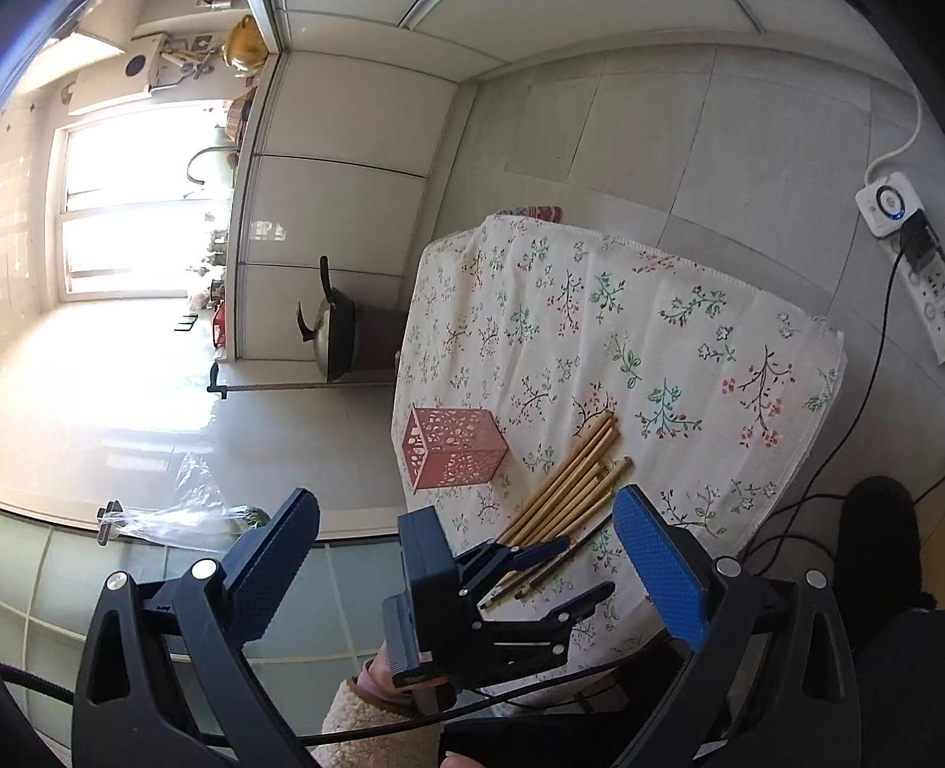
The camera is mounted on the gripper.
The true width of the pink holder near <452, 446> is 132 mm.
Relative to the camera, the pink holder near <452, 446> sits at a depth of 391 mm.
